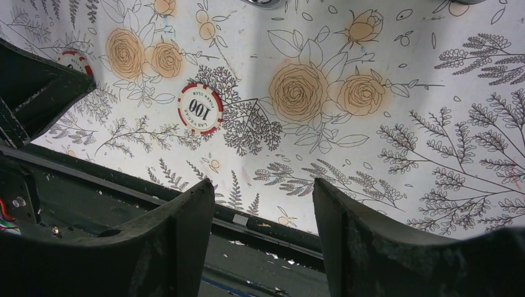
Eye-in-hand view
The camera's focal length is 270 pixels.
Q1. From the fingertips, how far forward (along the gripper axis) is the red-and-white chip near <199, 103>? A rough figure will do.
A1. 8 cm from the fingertips.

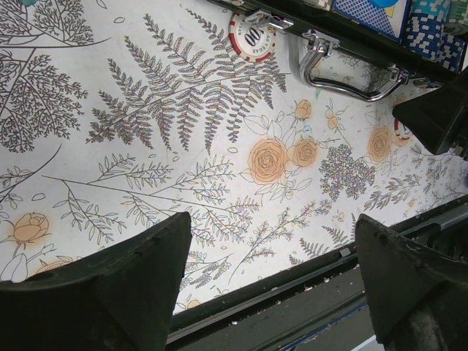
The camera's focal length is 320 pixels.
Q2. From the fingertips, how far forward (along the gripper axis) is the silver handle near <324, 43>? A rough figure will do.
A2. 15 cm from the fingertips.

